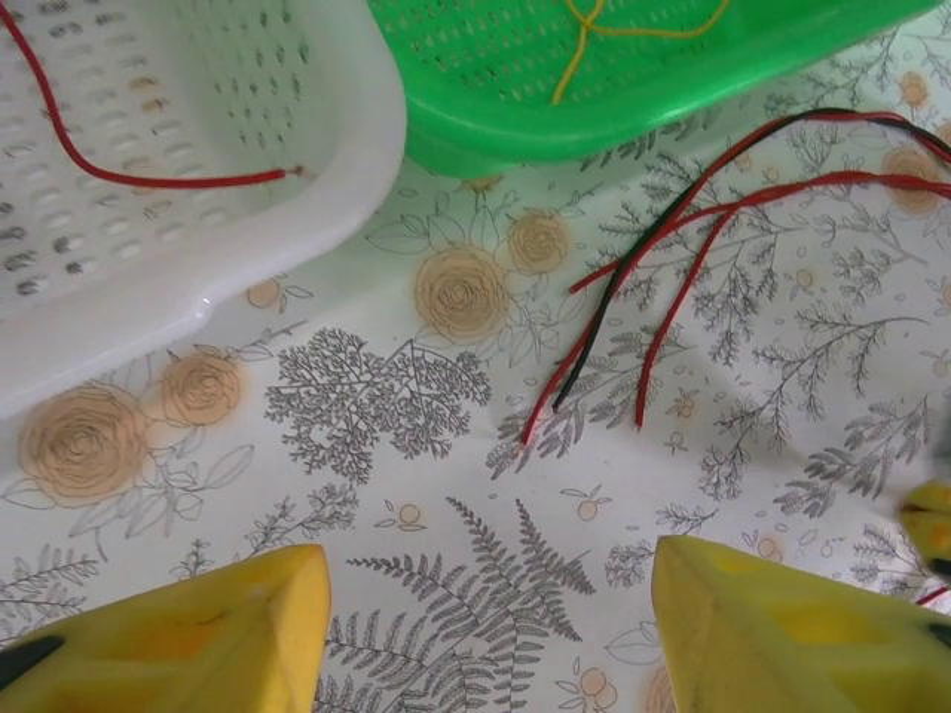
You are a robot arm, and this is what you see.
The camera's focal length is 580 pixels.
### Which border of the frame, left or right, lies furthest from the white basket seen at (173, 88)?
right

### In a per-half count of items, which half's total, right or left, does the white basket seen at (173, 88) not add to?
right

